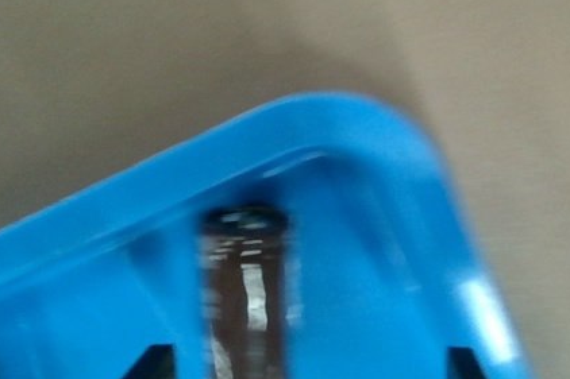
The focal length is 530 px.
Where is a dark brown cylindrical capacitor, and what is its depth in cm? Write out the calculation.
Pixel: (241, 238)
Endpoints: (205, 308), (282, 308)
Apparent size = 282 - 205 = 77 px
Real size ≈ 2.4 cm
Depth = focal length · real size / apparent size = 530 · 2.4 / 77 = 16.5 cm
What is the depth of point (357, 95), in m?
0.17
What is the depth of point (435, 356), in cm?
19.3
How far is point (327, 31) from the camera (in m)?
0.16
